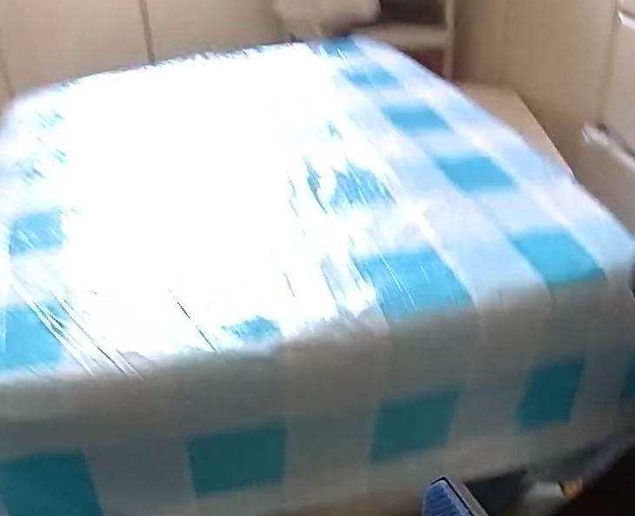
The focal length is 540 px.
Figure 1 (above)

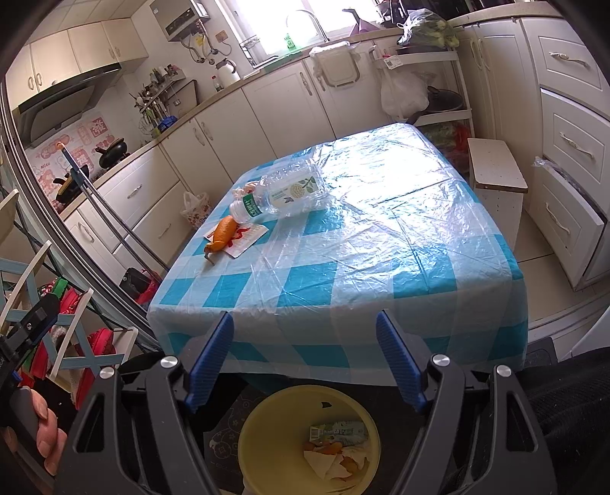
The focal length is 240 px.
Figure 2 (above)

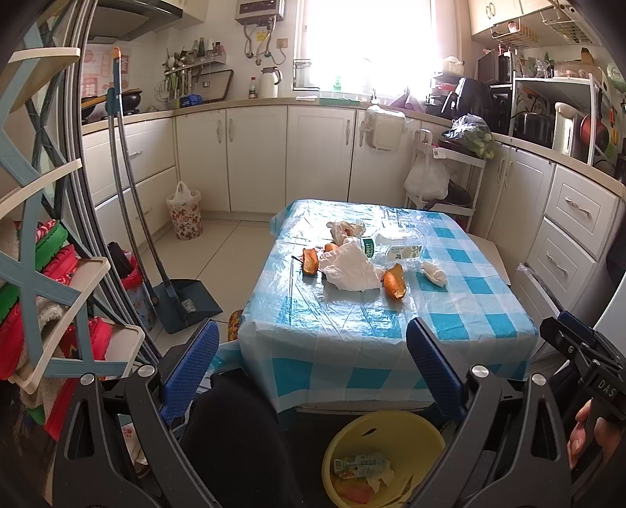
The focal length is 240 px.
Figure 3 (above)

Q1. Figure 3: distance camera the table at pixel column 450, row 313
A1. 32.5 centimetres

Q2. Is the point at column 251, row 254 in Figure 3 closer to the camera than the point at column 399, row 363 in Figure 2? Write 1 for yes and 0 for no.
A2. 0

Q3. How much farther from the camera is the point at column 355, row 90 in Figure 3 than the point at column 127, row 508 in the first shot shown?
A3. 121.3 centimetres

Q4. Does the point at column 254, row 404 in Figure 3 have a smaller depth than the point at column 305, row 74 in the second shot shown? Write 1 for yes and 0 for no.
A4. 1

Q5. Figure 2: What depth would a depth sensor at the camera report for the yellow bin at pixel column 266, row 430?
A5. 32.5 centimetres

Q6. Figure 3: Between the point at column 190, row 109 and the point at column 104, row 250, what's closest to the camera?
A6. the point at column 104, row 250

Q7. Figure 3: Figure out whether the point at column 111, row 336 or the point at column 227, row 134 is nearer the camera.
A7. the point at column 111, row 336

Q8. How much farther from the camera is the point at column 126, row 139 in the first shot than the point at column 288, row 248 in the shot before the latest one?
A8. 15.8 centimetres

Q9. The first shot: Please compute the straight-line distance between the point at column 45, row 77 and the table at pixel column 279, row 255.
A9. 115.2 centimetres

